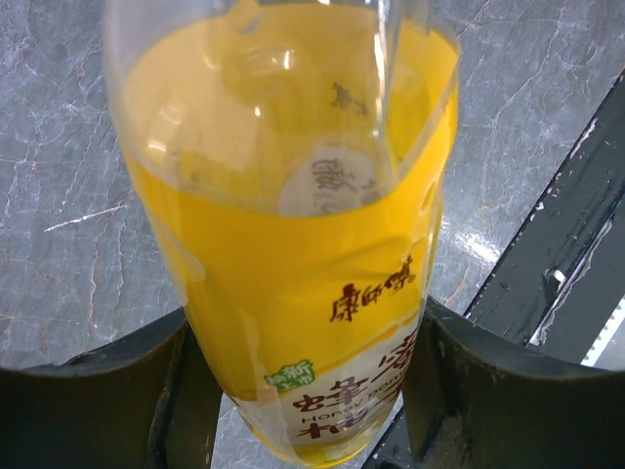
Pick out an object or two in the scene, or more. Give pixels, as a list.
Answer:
- juice bottle (293,244)

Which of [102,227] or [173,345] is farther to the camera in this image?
[102,227]

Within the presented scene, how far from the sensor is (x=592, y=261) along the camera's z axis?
34.2 cm

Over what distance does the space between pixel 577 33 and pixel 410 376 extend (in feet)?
1.226

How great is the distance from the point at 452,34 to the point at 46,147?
0.351m

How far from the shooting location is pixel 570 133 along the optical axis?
33.9cm

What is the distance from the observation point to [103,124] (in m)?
0.307

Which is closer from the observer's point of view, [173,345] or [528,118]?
[173,345]

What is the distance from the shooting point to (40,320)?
30.9 centimetres

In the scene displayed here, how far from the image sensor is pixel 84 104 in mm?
306

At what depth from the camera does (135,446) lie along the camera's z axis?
67 mm

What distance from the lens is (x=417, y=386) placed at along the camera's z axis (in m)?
0.108

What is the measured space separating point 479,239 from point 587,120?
147mm

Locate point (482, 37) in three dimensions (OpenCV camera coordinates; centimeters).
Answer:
(14.3, -17.2, 33.0)

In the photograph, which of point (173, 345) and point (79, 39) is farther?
point (79, 39)

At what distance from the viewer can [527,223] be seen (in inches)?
13.32

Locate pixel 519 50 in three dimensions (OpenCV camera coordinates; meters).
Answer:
(0.176, -0.163, 0.333)

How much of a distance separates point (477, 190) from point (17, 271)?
15.33 inches
